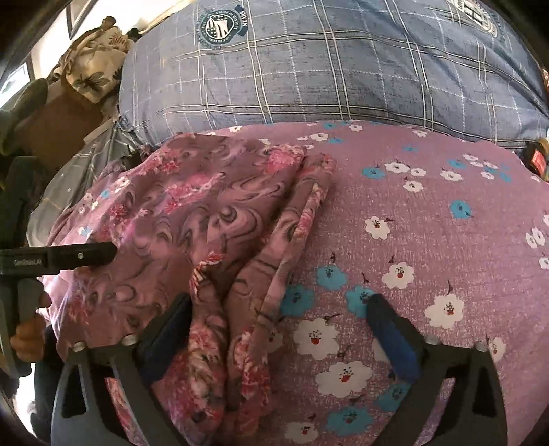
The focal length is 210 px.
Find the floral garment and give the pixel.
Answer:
(192, 220)

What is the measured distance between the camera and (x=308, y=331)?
0.109 metres

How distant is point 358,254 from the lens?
0.438 feet

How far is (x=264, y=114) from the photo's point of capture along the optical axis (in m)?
0.373

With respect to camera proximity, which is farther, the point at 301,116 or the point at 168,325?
the point at 301,116

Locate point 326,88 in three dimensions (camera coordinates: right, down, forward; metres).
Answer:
(0.086, -0.261, 0.305)

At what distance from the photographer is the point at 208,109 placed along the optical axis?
15.78 inches

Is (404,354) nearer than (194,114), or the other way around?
(404,354)

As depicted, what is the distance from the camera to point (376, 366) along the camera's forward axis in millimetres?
86

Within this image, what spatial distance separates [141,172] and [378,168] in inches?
10.43

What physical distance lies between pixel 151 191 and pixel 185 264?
0.398 feet

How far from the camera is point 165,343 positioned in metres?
0.070

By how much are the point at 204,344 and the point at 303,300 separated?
0.211 ft

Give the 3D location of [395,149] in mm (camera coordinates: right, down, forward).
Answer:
(146, -105, 217)

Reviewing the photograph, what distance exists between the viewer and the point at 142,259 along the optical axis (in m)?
0.127

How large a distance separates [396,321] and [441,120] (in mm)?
380

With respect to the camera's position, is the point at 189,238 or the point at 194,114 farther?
the point at 194,114

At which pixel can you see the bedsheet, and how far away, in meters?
(429, 240), 0.125 meters

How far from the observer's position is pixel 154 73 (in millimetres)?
380
